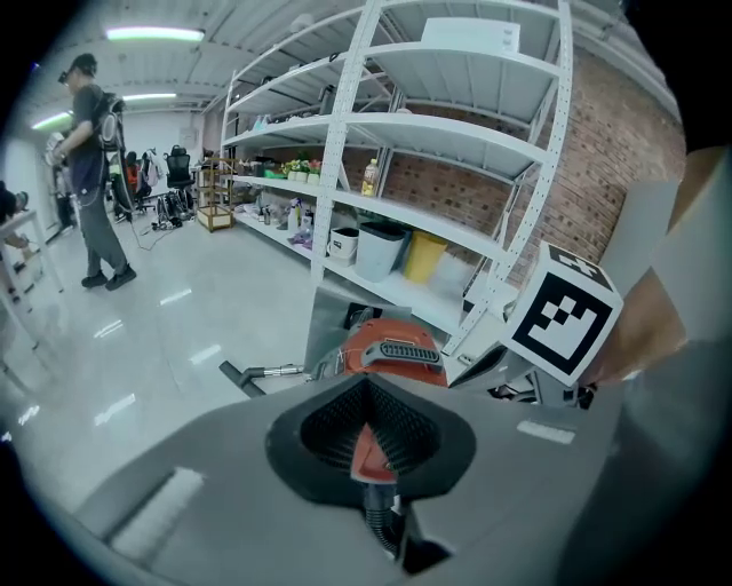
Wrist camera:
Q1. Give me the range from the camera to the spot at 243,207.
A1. About 162.0 centimetres.

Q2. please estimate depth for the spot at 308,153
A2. About 145.6 centimetres.

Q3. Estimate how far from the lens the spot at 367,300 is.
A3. About 112.8 centimetres.

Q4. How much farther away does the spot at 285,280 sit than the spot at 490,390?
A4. About 99.6 centimetres.

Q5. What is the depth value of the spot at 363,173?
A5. About 136.4 centimetres.

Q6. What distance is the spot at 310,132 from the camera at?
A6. About 101.3 centimetres.

